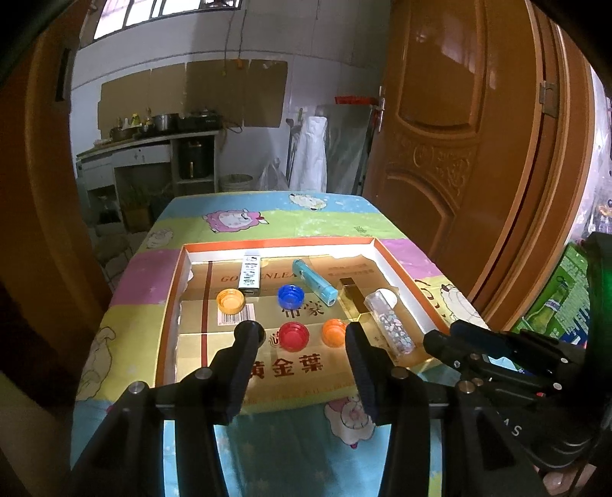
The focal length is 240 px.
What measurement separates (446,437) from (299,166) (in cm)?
156.7

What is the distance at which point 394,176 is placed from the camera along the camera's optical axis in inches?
35.68

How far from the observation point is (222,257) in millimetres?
324

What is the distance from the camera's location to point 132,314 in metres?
0.22

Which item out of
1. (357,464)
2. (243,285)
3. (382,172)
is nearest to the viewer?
(357,464)

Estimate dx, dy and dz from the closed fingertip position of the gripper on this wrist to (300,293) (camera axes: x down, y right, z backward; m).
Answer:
(-0.004, -0.003, -0.137)

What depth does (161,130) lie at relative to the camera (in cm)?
122.9

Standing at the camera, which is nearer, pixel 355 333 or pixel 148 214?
pixel 355 333

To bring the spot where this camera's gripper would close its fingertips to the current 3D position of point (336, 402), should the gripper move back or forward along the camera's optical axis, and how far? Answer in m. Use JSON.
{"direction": "forward", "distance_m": 0.052}

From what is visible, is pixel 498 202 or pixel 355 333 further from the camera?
pixel 498 202

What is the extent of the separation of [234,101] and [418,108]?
5.220 ft

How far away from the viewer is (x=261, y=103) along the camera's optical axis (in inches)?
64.89

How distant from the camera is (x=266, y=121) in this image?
1.77m

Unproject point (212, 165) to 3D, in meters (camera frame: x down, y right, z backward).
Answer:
(-0.750, -0.668, -1.525)

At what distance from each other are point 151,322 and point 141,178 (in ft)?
5.96

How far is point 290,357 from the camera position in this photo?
0.713 feet

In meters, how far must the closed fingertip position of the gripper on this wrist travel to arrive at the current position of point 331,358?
0.11

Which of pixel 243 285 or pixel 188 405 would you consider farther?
pixel 243 285

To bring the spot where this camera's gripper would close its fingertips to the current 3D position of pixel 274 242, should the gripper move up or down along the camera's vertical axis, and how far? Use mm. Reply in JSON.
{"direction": "up", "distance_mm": 70}

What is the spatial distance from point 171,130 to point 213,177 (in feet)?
1.64

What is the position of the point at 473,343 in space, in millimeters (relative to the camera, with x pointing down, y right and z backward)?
(60, 135, -144)

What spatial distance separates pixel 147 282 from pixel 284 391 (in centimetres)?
23.3

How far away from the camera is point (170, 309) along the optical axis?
0.22 metres

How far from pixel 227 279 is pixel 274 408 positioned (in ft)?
0.59

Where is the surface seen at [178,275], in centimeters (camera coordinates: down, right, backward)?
(1.1, -15.3, -26.1)

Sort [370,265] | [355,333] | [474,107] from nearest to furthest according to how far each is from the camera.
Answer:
[355,333] → [370,265] → [474,107]

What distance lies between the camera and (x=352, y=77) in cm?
163.6
